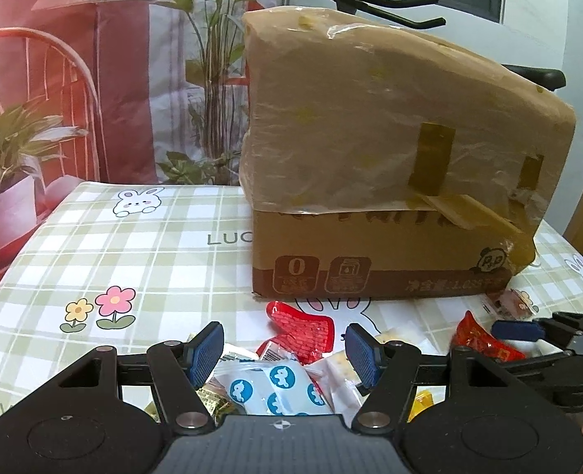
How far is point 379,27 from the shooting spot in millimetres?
147

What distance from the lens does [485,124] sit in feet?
0.590

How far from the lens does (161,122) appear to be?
548 mm

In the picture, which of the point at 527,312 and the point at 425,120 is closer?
the point at 425,120

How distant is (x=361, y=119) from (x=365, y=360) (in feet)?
0.458

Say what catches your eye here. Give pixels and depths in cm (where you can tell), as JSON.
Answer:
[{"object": "red ridged packet", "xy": [302, 332], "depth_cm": 22.8}, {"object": "blue-and-white packet", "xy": [281, 390]}, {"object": "checked tablecloth", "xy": [145, 257], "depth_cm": 30.1}, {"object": "taped cardboard box", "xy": [393, 183], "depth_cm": 20.5}]

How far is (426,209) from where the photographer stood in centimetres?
21.6

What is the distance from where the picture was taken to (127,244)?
0.316m

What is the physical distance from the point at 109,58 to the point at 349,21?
0.446 m

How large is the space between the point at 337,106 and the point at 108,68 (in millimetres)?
450

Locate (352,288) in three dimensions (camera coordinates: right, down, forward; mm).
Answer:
(54, 45, 266)

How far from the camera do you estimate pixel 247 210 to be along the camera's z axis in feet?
1.278

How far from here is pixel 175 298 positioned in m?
0.260

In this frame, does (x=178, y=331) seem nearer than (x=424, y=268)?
Yes

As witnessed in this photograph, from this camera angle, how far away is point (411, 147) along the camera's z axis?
0.190 metres

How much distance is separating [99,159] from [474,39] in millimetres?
1222

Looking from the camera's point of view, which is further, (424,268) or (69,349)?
(424,268)

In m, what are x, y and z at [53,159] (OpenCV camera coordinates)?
(-0.380, -0.132, 0.376)
